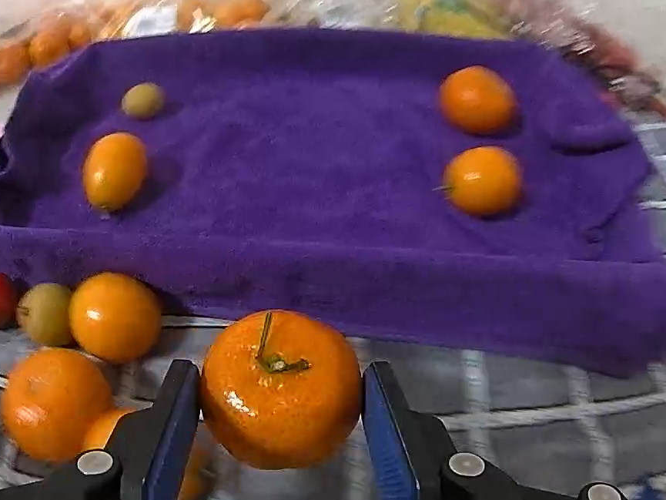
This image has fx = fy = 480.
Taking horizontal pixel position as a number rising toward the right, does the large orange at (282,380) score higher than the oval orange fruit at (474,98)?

no

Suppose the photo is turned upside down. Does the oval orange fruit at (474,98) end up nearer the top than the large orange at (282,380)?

no

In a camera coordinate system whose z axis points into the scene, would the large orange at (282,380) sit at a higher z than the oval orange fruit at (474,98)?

no

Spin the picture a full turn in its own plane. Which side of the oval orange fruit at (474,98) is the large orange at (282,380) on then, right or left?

left

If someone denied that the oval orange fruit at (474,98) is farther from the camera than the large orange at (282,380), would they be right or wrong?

wrong

